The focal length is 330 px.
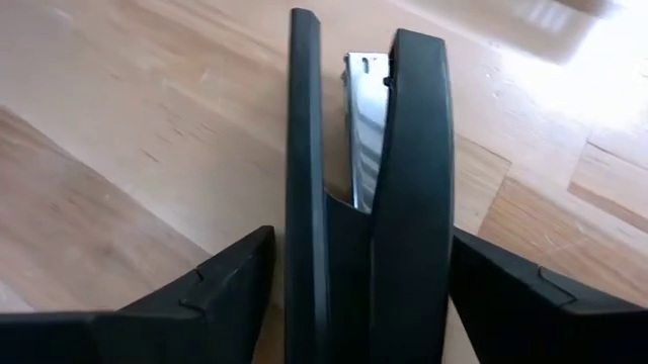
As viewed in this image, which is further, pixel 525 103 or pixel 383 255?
pixel 525 103

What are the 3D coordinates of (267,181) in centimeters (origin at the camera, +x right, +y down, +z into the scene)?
(-2.2, -0.1, 11.3)

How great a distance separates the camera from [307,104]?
78 mm

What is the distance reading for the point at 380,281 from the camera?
0.222 ft

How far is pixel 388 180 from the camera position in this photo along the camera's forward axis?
7.3cm

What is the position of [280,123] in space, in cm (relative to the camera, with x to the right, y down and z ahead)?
(-1.8, -2.2, 12.0)

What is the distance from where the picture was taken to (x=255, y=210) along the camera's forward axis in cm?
10.9

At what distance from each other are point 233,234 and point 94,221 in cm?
4.8

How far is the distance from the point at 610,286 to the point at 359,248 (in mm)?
84

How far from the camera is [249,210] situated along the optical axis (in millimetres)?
109

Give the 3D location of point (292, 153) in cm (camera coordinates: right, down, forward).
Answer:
(-0.9, -0.7, 7.6)

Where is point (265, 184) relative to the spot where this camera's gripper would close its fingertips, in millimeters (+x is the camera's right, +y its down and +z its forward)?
(-33, -19, 3)

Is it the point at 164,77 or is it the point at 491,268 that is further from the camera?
the point at 164,77

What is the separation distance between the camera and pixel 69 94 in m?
0.127

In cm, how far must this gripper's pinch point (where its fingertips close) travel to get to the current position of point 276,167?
3.9

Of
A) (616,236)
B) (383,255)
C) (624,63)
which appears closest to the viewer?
(383,255)

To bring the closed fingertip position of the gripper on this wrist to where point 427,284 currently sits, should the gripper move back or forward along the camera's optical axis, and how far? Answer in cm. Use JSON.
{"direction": "back", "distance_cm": 4.0}

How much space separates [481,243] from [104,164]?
12.7cm

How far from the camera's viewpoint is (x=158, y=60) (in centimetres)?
13.2

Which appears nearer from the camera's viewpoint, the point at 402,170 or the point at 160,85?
the point at 402,170

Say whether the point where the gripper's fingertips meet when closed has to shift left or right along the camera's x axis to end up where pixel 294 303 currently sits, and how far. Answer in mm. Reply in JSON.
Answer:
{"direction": "left", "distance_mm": 18}

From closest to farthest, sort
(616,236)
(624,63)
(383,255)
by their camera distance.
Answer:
(383,255)
(616,236)
(624,63)

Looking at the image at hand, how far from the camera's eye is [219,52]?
0.133 meters

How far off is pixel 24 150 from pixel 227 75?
7.8 centimetres

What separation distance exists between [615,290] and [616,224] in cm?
2.1

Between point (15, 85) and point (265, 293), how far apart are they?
13.2 cm

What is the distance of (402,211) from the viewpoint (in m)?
0.072
